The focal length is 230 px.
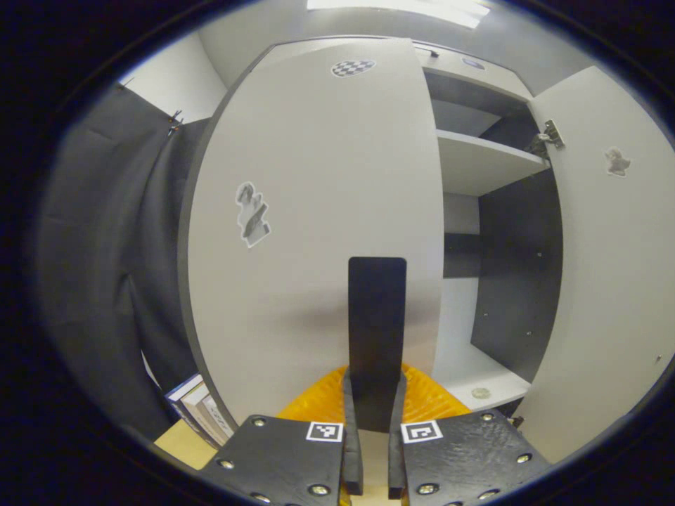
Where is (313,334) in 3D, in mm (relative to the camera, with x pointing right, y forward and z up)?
(-20, 163, -71)

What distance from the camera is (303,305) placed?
0.166m

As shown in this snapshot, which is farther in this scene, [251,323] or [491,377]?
[491,377]

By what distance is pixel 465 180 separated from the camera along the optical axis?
412 mm

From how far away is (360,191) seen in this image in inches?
6.37

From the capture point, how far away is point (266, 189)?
17.9 centimetres

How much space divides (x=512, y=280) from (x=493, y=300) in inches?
3.69

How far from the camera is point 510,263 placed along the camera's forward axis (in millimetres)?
380

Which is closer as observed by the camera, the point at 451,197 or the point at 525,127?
the point at 525,127

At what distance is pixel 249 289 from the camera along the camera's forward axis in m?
0.177

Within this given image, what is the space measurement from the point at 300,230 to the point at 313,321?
79 millimetres

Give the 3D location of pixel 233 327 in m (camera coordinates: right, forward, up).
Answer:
(-0.099, 0.185, -0.077)

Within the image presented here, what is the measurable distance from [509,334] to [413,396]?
43.8cm

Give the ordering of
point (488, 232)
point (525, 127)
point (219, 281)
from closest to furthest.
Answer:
point (219, 281) < point (525, 127) < point (488, 232)

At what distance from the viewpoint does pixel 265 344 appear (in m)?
0.173

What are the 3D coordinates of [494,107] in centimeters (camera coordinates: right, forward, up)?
(32.1, 29.6, 36.6)

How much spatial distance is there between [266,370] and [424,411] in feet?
0.493

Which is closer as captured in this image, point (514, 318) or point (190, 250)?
point (190, 250)

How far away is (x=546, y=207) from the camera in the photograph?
260 millimetres

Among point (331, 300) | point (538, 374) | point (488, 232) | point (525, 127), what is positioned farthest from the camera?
point (488, 232)

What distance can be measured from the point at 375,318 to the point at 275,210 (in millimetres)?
123

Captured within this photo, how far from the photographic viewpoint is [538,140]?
0.743 ft

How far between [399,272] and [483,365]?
49.9 cm
